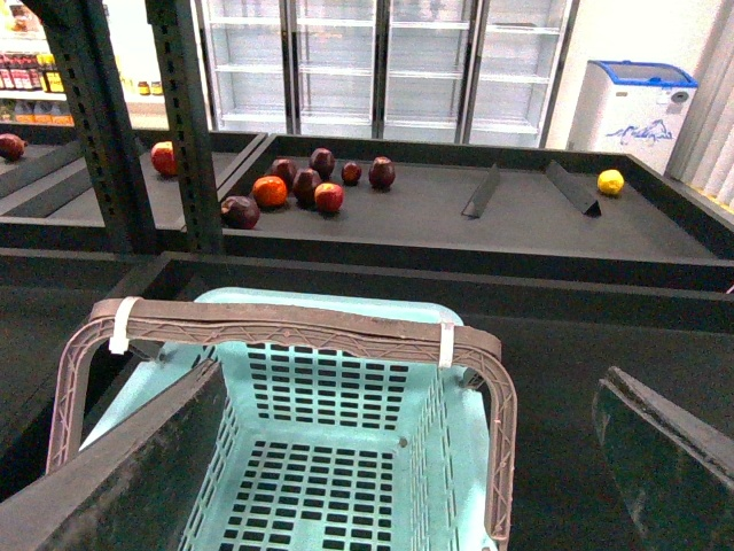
The distance from the surface at (x=142, y=529) to the surface at (x=384, y=351) is 20.1 centimetres.
The distance between the lens and the surface at (x=170, y=107) is 69.6 centimetres.
The depth of the surface at (x=346, y=202) exceeds that of the surface at (x=142, y=529) by 124.0 centimetres.
